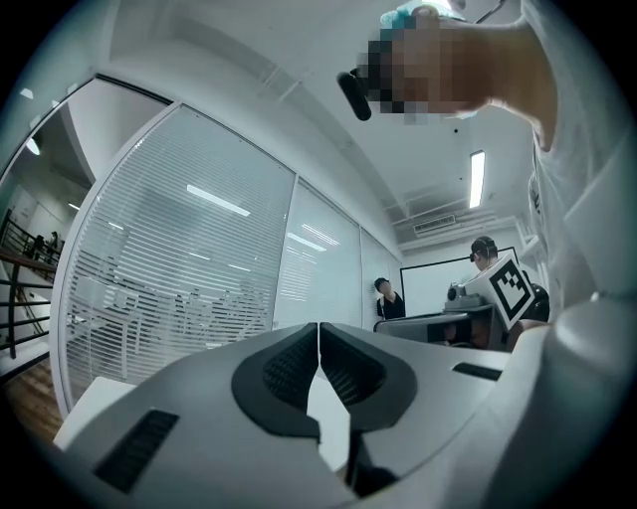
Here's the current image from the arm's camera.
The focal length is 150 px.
**How far away from the viewer does the person at pixel (x=387, y=295) sit?**
about 168 cm

**Find the depth of the spot at (x=407, y=347).**
about 7 cm

**How much distance separates the camera from the spot at (x=389, y=184)?**
about 232 cm

**Out of the spot at (x=213, y=304) and the spot at (x=376, y=183), which is closer in?**
the spot at (x=213, y=304)

**How far into the scene is the spot at (x=233, y=315), counting from the camera?**
about 67 cm

